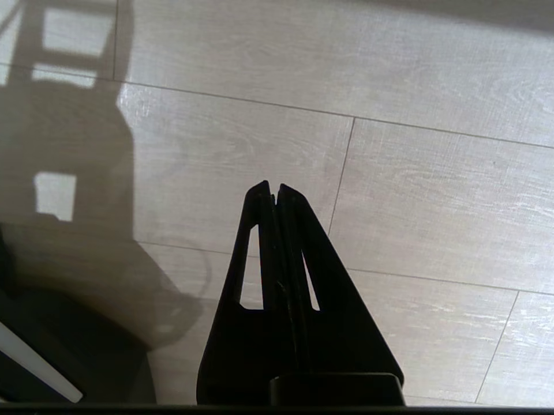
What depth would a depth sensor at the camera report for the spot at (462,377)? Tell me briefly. Close to 591 mm.
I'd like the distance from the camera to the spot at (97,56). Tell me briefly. 409 mm, roughly.
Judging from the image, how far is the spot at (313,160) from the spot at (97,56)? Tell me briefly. Estimated: 282 mm.
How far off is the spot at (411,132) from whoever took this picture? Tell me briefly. Looks like 471 mm.
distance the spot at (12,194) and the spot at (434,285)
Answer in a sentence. I get 577 mm.
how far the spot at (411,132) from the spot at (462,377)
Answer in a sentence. I'd say 394 mm.
